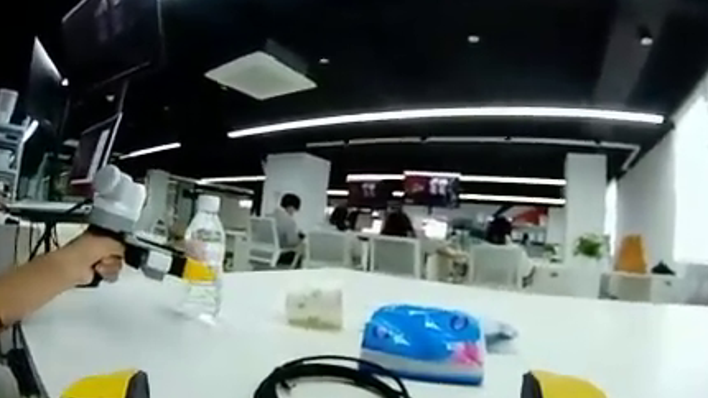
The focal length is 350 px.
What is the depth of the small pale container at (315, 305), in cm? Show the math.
True size ≈ 8.2 cm
Opposite edges: (285, 308), (341, 308)
Apparent size = 341 - 285 = 56 px
Depth = focal length * true size / apparent size = 350 * 8.2 / 56 = 51.2 cm
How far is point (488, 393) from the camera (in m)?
0.29
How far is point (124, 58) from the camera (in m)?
0.81
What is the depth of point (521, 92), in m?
3.46
